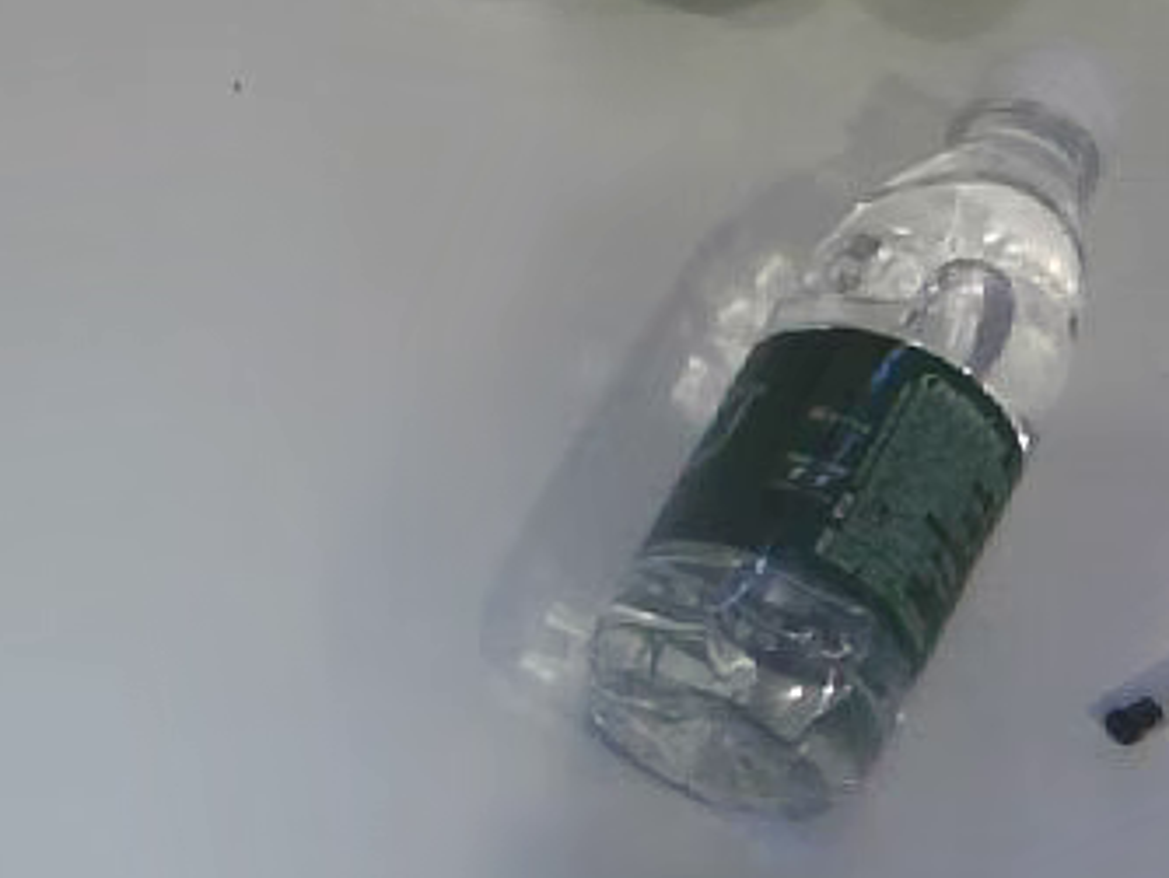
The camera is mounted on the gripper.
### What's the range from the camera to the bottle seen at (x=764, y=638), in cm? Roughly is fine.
31 cm

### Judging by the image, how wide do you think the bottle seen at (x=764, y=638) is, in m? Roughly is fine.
0.06 m

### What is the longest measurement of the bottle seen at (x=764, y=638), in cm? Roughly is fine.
18 cm

